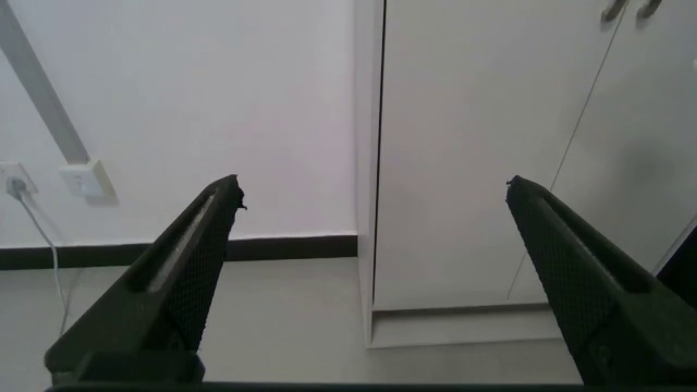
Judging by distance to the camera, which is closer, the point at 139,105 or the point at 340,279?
the point at 139,105

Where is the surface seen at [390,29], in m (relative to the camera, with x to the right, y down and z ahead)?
(0.045, -0.170, 0.355)

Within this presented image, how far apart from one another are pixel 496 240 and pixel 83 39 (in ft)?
2.48

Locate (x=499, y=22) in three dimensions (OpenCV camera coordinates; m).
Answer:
(0.156, -0.181, 0.359)

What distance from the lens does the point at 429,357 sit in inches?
28.52

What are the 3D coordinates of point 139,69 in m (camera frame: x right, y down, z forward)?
(-0.366, -0.232, 0.628)

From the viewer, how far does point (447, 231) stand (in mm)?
529

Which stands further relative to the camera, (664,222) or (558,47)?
(664,222)

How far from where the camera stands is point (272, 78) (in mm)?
648

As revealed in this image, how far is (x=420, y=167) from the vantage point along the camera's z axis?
45.6 centimetres

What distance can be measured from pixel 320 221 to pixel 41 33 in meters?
0.61

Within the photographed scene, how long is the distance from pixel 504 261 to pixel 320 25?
50.2 centimetres

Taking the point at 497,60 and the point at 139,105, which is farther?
the point at 139,105

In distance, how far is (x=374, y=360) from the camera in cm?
71.6

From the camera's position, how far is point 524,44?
37.4 cm

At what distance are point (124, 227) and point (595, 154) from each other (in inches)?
36.26

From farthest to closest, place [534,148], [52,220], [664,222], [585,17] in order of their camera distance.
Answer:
[52,220] → [664,222] → [534,148] → [585,17]

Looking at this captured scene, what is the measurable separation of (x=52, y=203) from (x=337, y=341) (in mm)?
687

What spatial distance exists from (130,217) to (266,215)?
0.31 meters

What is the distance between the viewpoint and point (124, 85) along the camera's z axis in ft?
2.11

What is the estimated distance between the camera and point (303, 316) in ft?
2.56

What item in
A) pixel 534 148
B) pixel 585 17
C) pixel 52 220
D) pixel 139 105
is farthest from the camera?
pixel 52 220

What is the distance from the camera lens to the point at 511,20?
0.36 meters
